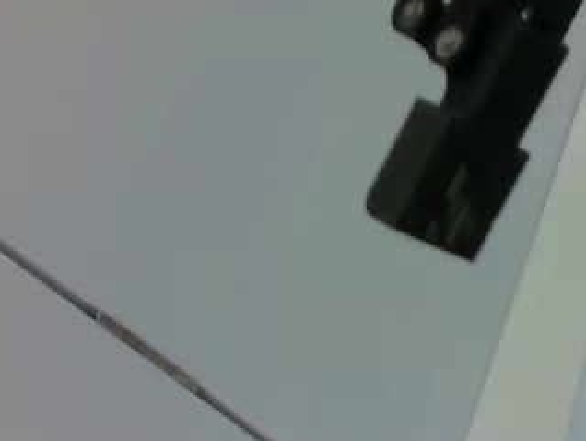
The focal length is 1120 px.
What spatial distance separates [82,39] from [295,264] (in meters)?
0.12

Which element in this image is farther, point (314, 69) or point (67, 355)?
point (314, 69)

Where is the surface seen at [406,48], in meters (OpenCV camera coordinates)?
(0.052, -0.079, 0.519)

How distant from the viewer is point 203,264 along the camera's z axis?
421 mm

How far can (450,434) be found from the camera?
47.5 centimetres

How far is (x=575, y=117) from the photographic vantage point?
58.8cm

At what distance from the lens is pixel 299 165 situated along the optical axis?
1.511 ft

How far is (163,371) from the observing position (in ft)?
1.31

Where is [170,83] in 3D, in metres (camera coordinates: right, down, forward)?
(-0.047, -0.052, 0.432)

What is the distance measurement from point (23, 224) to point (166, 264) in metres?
0.06

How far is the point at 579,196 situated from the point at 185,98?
209 mm

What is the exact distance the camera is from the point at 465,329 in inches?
19.56

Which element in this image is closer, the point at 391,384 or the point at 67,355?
the point at 67,355

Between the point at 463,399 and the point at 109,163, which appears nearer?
the point at 109,163

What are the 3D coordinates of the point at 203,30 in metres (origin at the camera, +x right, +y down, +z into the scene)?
(-0.036, -0.076, 0.448)

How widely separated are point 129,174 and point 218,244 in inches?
1.71

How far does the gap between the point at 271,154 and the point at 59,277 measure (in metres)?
0.11

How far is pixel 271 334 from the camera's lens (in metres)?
0.43

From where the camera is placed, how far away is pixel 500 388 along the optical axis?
1.591 feet

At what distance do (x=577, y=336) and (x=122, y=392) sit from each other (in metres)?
0.20

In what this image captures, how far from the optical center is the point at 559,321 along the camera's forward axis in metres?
0.48
